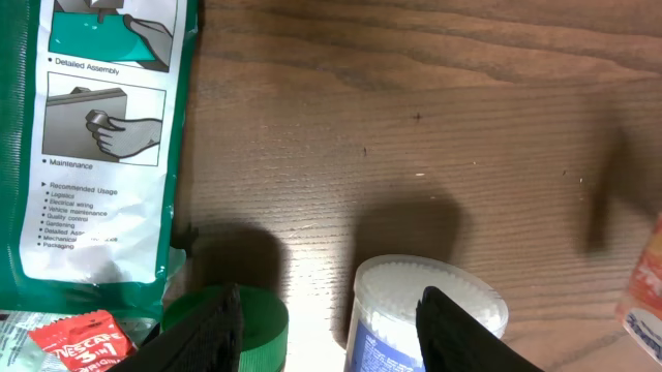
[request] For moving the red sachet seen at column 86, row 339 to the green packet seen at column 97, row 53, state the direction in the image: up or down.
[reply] Up.
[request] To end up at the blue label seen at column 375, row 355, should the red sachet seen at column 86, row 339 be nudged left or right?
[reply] Right.
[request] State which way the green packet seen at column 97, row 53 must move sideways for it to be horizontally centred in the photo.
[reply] Right.
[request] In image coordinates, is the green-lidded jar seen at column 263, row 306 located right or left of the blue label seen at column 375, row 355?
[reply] Left.
